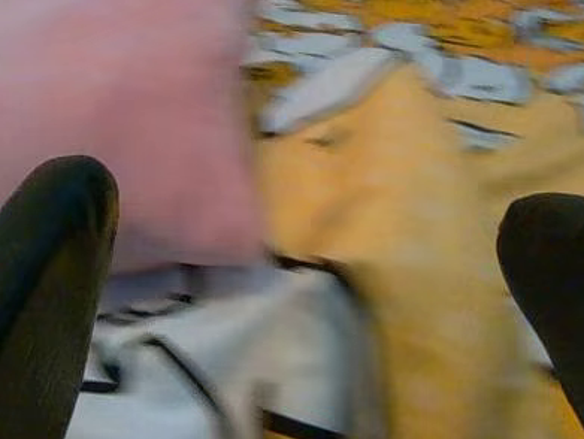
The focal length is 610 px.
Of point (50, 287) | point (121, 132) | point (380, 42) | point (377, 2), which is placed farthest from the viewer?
point (377, 2)

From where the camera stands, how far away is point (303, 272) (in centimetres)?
25.0

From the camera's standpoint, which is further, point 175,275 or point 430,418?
point 175,275

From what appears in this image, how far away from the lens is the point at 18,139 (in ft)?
0.91

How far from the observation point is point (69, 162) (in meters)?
0.10

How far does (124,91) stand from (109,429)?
15.1 cm

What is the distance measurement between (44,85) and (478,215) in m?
0.21

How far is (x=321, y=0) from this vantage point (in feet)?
2.84

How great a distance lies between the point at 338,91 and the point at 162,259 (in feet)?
0.54

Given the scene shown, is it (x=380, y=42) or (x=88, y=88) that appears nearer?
(x=88, y=88)

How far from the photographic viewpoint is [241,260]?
0.932 feet

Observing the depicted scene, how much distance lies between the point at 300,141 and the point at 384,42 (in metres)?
0.39

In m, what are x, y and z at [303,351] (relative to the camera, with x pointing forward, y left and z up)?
(0.234, -0.004, -0.049)

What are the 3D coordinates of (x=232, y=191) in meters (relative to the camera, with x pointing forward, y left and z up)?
(0.290, 0.029, 0.013)

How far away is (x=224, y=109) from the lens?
32.1 centimetres

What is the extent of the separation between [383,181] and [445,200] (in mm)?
29

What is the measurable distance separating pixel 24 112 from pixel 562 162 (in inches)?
14.50

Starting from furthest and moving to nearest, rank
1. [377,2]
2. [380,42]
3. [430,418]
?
[377,2] → [380,42] → [430,418]

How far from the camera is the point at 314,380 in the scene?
0.23 meters

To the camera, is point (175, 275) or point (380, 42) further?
point (380, 42)

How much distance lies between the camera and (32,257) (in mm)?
71

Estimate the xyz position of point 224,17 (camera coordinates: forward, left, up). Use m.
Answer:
(0.379, 0.043, 0.130)

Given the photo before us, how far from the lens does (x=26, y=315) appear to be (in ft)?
0.22
